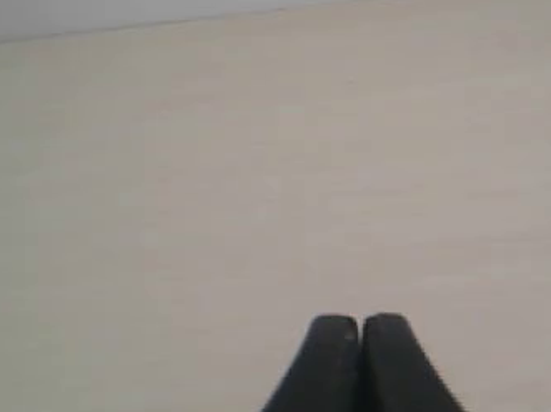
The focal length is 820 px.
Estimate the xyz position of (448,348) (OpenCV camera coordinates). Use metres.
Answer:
(0.076, 0.063, 0.361)

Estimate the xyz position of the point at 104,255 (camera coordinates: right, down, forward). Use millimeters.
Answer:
(-90, 25, 451)

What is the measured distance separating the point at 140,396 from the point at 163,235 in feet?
0.367

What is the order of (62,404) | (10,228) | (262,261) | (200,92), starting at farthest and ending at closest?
(200,92)
(10,228)
(262,261)
(62,404)

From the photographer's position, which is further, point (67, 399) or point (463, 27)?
point (463, 27)

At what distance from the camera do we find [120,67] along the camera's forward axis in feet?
2.119

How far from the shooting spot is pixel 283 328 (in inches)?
15.25

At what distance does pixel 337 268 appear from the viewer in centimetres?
41.5

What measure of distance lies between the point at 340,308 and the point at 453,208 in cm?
9.5

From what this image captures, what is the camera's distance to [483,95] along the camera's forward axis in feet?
1.756

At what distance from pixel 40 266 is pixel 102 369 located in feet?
0.300

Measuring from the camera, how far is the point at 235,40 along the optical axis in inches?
25.96

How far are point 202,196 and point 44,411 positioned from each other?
0.512ft

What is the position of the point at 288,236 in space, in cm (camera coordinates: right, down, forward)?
(0.7, 1.6, 44.1)

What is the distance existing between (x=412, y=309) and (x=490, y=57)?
0.871 feet

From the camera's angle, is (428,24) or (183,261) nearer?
(183,261)

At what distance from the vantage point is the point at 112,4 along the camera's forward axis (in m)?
0.697

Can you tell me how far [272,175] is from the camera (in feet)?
1.614

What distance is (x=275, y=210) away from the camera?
46.2 centimetres

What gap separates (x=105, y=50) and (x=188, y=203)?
24.9cm

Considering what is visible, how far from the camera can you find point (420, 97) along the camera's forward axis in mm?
544

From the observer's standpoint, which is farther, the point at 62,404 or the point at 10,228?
the point at 10,228

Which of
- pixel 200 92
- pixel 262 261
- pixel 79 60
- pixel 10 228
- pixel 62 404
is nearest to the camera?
pixel 62 404
